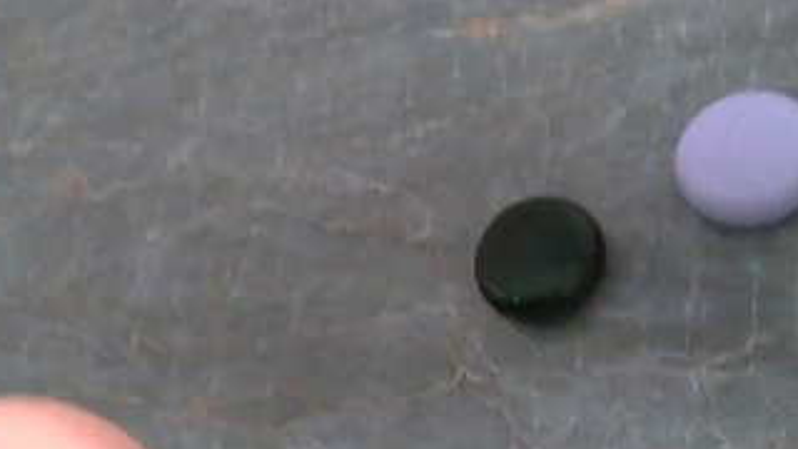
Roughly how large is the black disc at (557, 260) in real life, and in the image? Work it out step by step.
Real span: about 4.9 cm
Edge pixels: (475, 260), (607, 260)
Apparent span = 607 - 475 = 132 px
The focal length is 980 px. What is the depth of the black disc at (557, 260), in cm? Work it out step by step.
Distance = focal length * real span / apparent span = 980 * 4.9 / 132 = 36.4 cm
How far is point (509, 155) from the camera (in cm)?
40.0
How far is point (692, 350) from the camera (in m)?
0.334
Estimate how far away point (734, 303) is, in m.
0.333
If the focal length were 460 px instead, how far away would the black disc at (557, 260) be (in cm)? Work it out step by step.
Distance = focal length * real span / apparent span = 460 * 4.9 / 132 = 17.1 cm
